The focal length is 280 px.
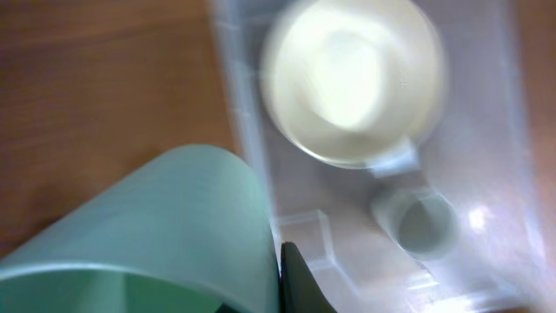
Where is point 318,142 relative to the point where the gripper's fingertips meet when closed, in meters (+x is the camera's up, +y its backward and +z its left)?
(0.053, -0.268, -0.051)

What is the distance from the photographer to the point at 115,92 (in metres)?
0.383

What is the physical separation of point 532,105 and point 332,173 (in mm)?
323

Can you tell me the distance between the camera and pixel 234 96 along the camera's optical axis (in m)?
0.393

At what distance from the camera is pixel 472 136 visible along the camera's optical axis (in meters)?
0.417

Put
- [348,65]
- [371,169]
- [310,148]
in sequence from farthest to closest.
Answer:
[371,169] > [348,65] > [310,148]

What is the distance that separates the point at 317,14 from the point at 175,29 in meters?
0.197

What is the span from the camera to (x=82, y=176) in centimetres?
38.4

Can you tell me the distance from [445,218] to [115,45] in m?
0.471

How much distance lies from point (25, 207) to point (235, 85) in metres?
0.332

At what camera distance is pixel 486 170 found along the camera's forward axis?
42.1 centimetres

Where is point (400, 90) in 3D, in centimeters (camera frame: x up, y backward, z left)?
(8.4, -35.7, -15.4)

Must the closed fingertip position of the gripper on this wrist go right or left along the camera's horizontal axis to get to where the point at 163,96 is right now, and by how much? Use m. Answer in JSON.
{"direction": "left", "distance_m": 0.158}

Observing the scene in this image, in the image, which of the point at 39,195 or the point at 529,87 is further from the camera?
the point at 529,87

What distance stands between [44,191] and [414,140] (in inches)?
20.62

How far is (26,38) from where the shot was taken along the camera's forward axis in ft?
1.224

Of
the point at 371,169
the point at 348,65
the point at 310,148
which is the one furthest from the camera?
the point at 371,169

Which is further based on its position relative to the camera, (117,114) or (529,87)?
(529,87)

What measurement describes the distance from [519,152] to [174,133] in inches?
20.17

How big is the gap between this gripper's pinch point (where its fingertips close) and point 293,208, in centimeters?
31.2

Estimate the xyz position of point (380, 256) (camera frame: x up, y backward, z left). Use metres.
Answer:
(-0.146, -0.415, -0.149)

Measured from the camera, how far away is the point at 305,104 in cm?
37.3

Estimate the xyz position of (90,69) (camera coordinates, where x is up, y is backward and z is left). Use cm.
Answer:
(11.9, -38.0, 25.6)

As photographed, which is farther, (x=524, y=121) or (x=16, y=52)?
(x=524, y=121)

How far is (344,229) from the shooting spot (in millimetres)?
410

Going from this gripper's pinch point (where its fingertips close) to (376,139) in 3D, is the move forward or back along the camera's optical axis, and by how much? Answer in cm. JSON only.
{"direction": "forward", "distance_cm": 26.8}

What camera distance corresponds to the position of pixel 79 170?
0.384 meters
